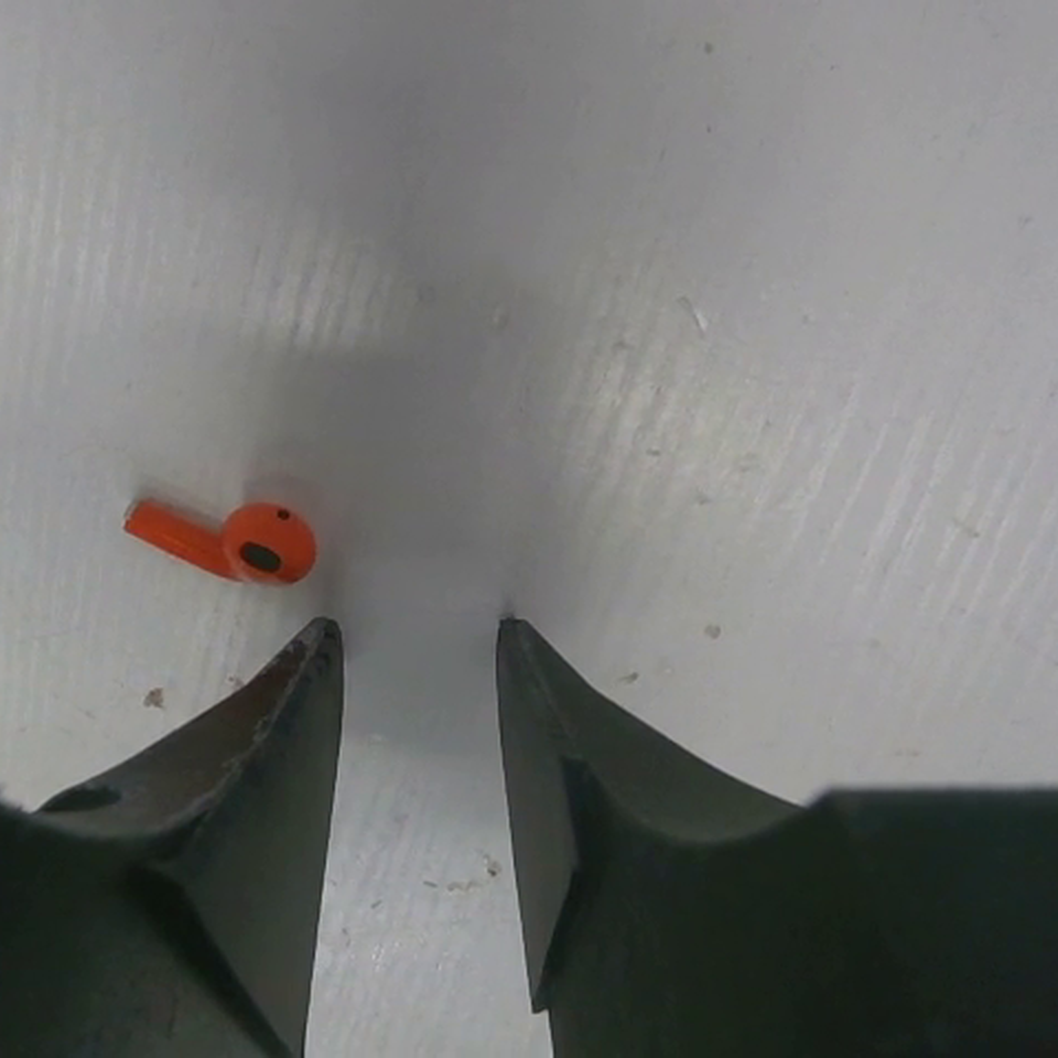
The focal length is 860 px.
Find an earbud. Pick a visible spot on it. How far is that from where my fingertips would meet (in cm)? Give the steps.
Where the fingertips would meet: at (420, 637), depth ≈ 14.9 cm
Earbud: at (265, 545), depth ≈ 14.3 cm
Forward = object depth - fingertip depth = 14.3 - 14.9 = -0.6 cm
Right of the fingertips ≈ -2.6 cm
Down from the fingertips ≈ -1.6 cm
Total distance = sqrt(forward^2 + right^2 + down^2) = sqrt((-0.6)^2 + (-2.6)^2 + (-1.6)^2) = 3.1 cm
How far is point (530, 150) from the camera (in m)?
0.13
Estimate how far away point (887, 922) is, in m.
0.03
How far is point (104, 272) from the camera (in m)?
0.13
